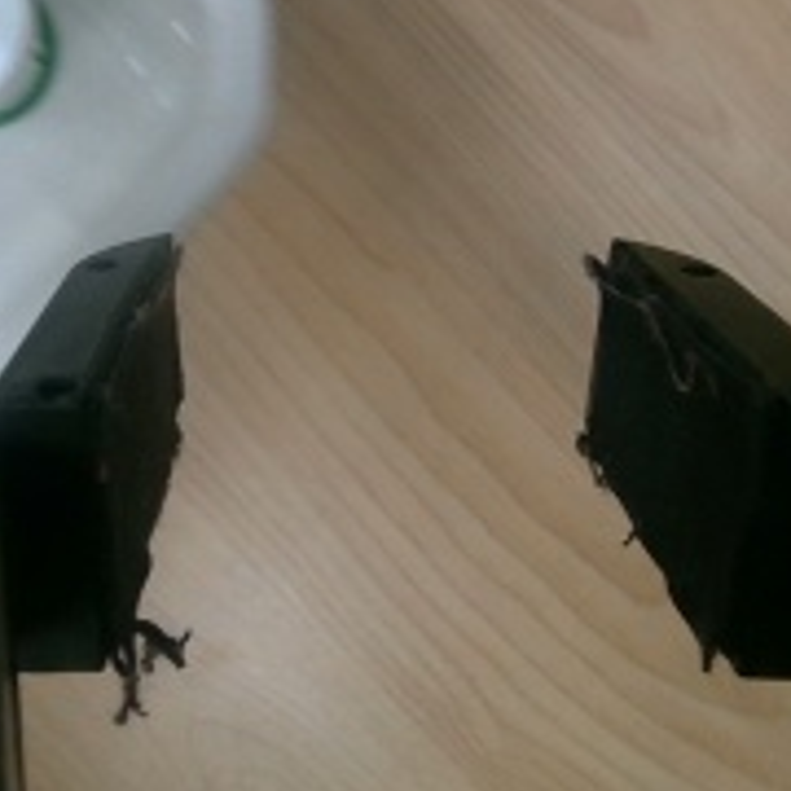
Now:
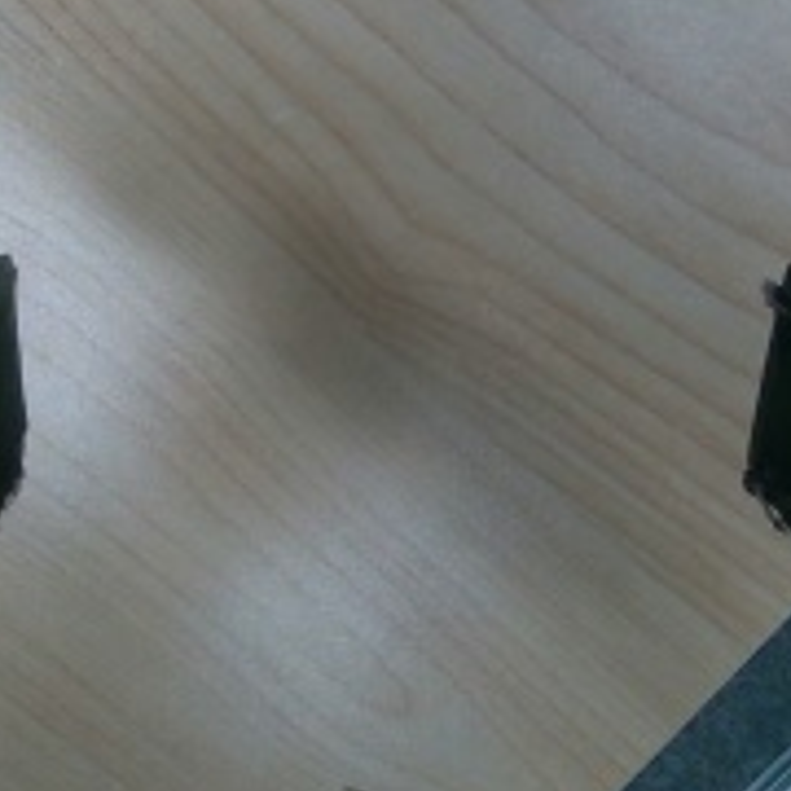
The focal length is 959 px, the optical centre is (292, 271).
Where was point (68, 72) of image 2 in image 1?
[332, 641]
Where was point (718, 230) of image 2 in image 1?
[673, 737]
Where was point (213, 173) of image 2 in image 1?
[402, 696]
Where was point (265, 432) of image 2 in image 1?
out of view
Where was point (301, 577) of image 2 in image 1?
out of view
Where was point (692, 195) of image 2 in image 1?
[660, 718]
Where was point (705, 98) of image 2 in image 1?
[672, 669]
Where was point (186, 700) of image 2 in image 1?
out of view
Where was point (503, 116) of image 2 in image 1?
[562, 674]
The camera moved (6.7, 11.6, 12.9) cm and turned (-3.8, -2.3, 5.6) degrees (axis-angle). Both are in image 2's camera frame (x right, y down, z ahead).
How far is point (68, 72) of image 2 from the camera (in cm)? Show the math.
In image 1: (332, 641)
Lens distortion: small
With the camera's turn undone = (332, 641) rotated by (3.8, 2.3, -5.6) degrees = (401, 563)
Disparity in y = 563 - 72 = 491 px
Pixels from centre = 563 - 271 = 292 px
Depth = (focal length * move down - pixels from centre * move ahead) / disparity = (959 * 11.6 - 292 * 12.9) / 491 = (11124.4 - 3766.8) / 491 = 7357.6 / 491 = 15.0 cm
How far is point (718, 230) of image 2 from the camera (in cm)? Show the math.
In image 1: (673, 737)
Lens distortion: small
With the camera's turn undone = (673, 737) rotated by (3.8, 2.3, -5.6) degrees = (747, 628)
Disparity in y = 628 - 230 = 398 px
Pixels from centre = 628 - 271 = 357 px
Depth = (focal length * move down - pixels from centre * move ahead) / disparity = (959 * 11.6 - 357 * 12.9) / 398 = (11124.4 - 4605.3) / 398 = 6519.1 / 398 = 16.4 cm
